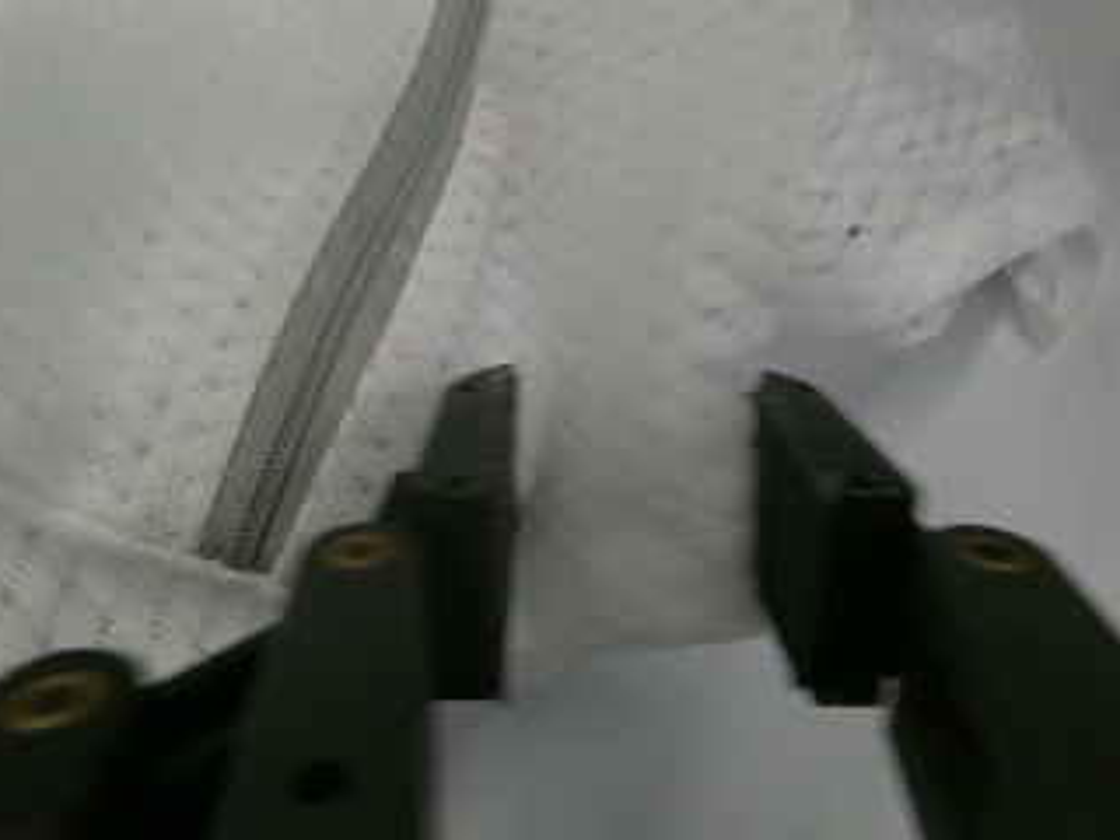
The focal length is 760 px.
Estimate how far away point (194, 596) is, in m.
0.103
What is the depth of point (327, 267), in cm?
13.7
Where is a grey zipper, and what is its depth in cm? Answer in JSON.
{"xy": [362, 271], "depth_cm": 13.9}
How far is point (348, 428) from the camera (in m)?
0.122
